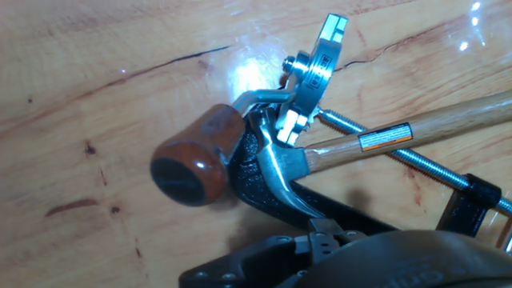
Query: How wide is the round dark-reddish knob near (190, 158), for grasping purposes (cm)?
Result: Around 4.1 centimetres
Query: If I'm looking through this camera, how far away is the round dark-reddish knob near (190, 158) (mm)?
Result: Around 185 millimetres
